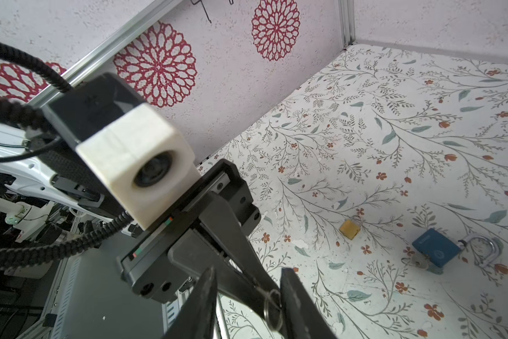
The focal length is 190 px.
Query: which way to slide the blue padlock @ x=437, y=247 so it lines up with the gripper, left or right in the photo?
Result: left
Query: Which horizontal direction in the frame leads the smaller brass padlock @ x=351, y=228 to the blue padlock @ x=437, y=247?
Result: right
